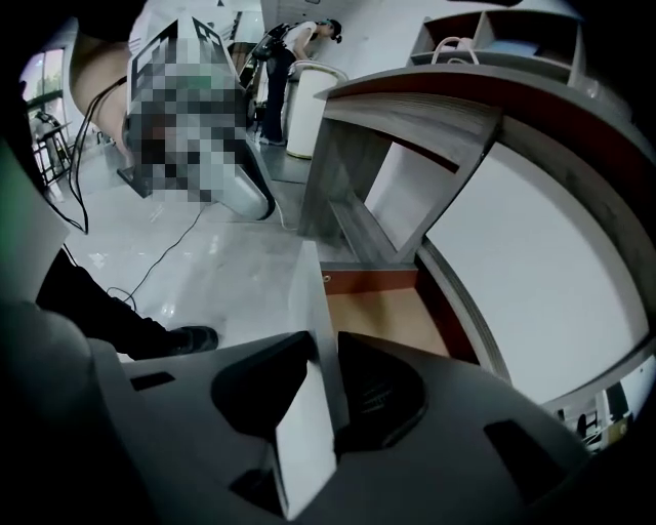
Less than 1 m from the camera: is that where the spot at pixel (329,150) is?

yes

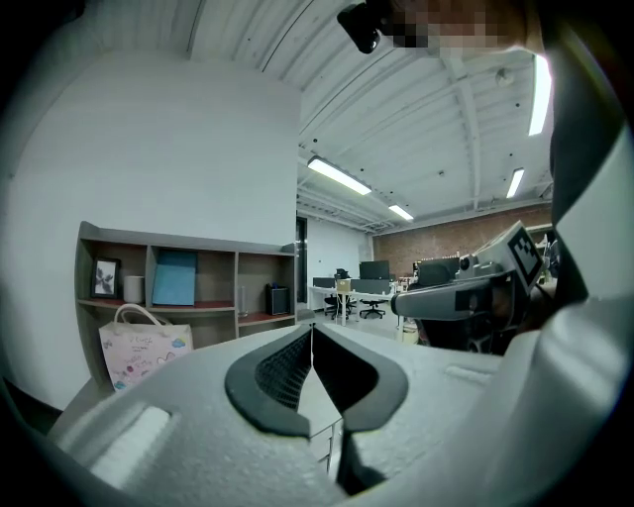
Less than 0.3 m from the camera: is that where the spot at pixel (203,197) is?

no

